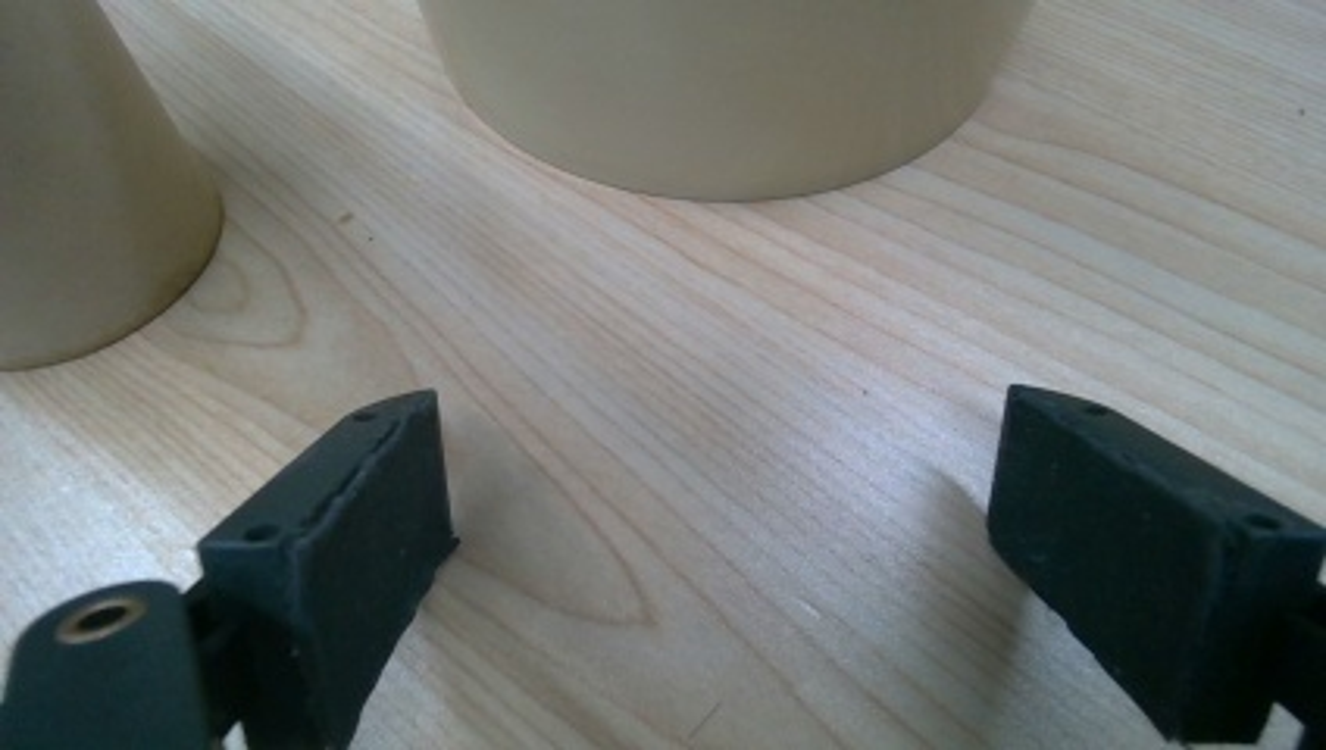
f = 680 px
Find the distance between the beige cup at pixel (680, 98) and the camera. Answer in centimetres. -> From the viewpoint of this photo, the beige cup at pixel (680, 98) is 11.4 cm away.
